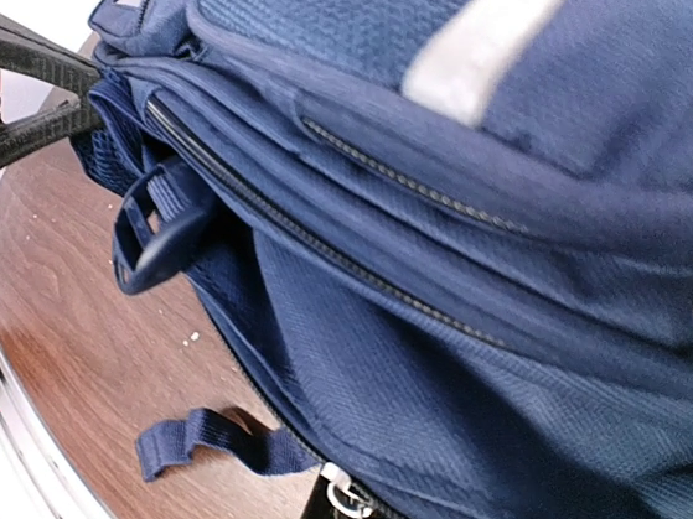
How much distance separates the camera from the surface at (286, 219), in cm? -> 7.7 cm
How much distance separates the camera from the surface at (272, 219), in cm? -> 8.0 cm
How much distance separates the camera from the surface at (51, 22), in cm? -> 44.0 cm
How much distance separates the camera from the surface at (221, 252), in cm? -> 10.2 cm
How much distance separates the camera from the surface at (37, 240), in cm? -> 31.5 cm
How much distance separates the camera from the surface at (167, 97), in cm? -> 9.5 cm
